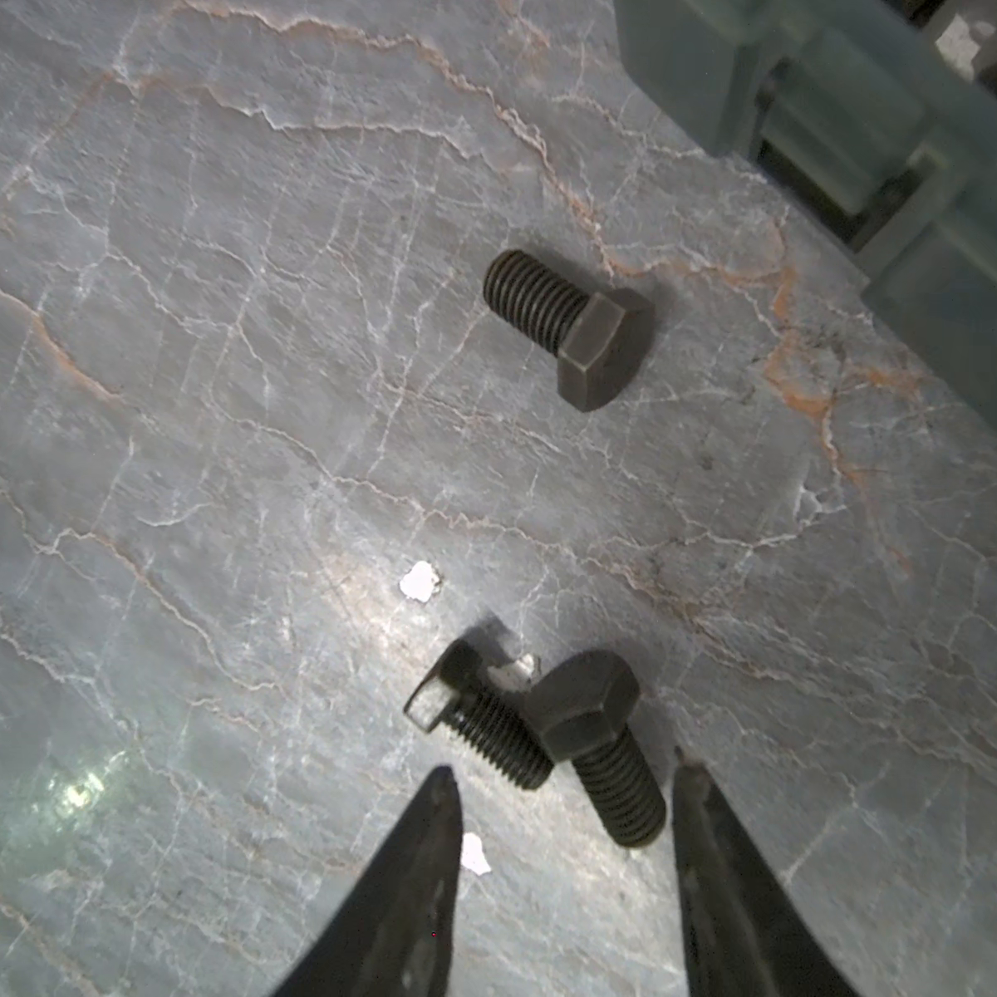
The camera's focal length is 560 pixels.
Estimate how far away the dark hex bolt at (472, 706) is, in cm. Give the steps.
Physical size ≈ 3.2 cm
Opposite edges: (428, 673), (552, 766)
Apparent size = sqrt((552 - 428)^2 + (766 - 673)^2) = 155 px
Depth = focal length * physical size / apparent size = 560 * 3.2 / 155 = 11.6 cm
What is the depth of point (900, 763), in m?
0.12
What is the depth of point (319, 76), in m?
0.13
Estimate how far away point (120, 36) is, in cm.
14.3
